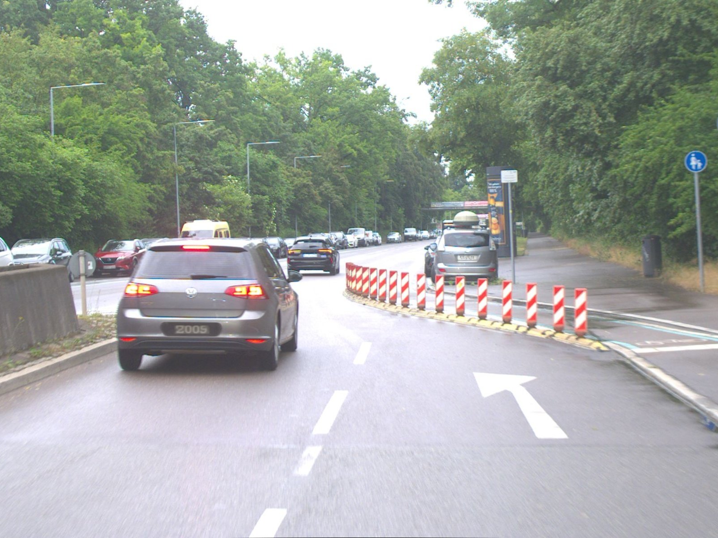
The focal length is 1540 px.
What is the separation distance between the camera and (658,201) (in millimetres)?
33676

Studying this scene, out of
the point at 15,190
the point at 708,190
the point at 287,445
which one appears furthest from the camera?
the point at 15,190

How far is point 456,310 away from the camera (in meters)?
25.9

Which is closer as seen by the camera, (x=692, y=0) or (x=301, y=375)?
(x=301, y=375)

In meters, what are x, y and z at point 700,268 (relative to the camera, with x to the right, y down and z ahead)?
(7.85, -0.02, 35.36)

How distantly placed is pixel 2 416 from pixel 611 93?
79.6ft

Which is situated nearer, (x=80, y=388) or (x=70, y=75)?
(x=80, y=388)

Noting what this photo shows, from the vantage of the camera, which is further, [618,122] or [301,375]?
[618,122]

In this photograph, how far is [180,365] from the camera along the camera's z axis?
15420 millimetres

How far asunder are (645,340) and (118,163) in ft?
166

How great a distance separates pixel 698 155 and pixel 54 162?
34965mm

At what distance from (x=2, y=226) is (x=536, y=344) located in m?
40.7

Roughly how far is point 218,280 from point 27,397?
2.21 m

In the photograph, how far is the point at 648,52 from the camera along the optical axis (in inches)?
1408

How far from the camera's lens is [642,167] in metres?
32.6

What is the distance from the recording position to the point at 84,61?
79.7m

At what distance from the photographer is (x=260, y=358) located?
50.8 ft

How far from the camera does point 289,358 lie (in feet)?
60.7

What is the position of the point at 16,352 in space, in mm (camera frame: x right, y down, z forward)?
(-3648, 881, 16360)

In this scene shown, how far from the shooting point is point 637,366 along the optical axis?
17341 millimetres

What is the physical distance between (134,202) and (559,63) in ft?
131

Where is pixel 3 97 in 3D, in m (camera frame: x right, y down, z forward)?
(-15.27, -7.31, 66.00)

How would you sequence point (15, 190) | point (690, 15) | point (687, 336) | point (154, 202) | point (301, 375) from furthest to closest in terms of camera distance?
point (154, 202) → point (15, 190) → point (690, 15) → point (687, 336) → point (301, 375)
